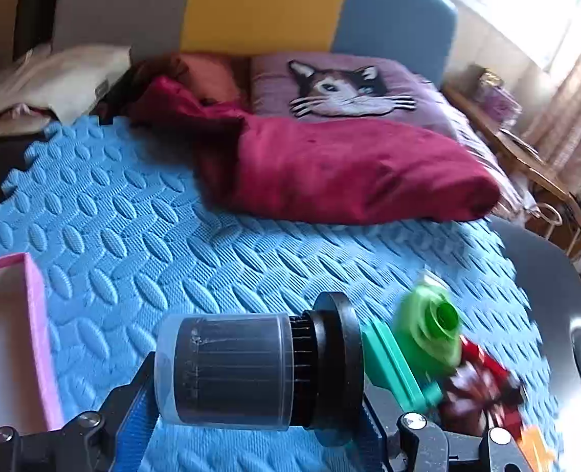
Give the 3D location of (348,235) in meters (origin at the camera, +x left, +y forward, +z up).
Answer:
(-0.049, 0.261, 0.001)

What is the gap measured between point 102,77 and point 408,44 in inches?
30.42

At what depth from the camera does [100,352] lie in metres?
0.140

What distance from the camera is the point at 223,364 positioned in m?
0.086

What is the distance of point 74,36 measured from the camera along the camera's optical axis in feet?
1.818

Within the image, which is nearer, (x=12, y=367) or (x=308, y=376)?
(x=308, y=376)

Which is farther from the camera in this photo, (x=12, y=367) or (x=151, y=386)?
(x=12, y=367)

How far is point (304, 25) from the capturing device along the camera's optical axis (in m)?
0.671

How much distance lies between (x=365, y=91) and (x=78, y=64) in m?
0.552

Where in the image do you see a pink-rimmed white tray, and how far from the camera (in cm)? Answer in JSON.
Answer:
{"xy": [38, 316], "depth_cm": 11.8}

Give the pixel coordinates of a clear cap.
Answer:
(238,372)

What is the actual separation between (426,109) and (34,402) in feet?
2.189

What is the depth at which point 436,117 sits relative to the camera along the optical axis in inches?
20.36

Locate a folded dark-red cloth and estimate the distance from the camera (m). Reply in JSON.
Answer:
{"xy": [355, 173], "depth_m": 0.271}

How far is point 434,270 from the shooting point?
27.0 cm

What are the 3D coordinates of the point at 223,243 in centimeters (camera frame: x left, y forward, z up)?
(4.6, 21.6, -0.5)

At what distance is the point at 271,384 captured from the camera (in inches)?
3.37

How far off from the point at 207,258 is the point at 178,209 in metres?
0.051

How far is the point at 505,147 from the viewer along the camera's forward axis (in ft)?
2.546

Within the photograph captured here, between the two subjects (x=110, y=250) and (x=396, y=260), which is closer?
(x=110, y=250)
